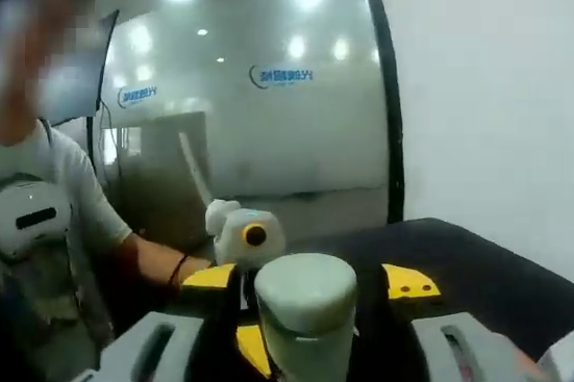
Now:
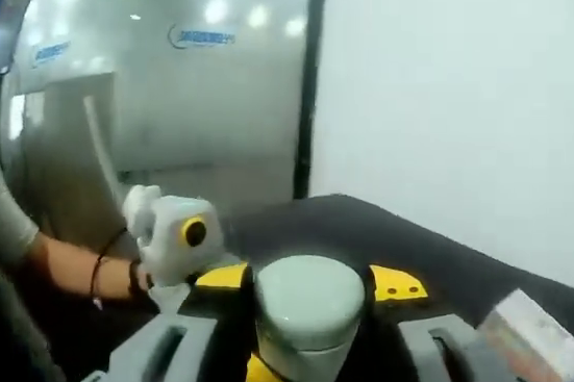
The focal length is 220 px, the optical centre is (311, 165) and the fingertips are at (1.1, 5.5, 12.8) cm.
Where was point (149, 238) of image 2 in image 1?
[219, 239]
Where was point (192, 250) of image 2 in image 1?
[253, 249]
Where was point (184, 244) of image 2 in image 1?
[245, 243]
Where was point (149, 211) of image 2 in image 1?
[220, 218]
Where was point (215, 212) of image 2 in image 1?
[278, 222]
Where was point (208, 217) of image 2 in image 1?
[270, 224]
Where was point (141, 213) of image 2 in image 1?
[213, 218]
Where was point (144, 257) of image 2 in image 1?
[216, 255]
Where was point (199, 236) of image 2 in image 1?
[260, 239]
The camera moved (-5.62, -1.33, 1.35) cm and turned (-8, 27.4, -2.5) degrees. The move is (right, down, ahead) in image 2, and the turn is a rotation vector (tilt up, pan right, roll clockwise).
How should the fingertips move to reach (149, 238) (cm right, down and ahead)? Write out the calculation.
In image 1: (219, 239)
Lens distortion: too large to triangulate
Depth ≈ 13.6 cm
Right of the camera ≈ -13.2 cm
Down from the camera ≈ 5.9 cm
From the fingertips = (right, down, depth) − fingertips = (-13.2, 5.9, 13.6) − (1.1, 5.5, 12.8) = (-14.3, 0.4, 0.8) cm
Between the fingers? no
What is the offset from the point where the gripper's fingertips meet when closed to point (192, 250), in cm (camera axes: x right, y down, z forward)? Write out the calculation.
In image 1: (253, 249)
Lens distortion: too large to triangulate
Depth ≈ 14.4 cm
Right of the camera ≈ -9.3 cm
Down from the camera ≈ 6.6 cm
From the fingertips = (right, down, depth) − fingertips = (-9.3, 6.6, 14.4) − (1.1, 5.5, 12.8) = (-10.4, 1.1, 1.6) cm
Between the fingers? no
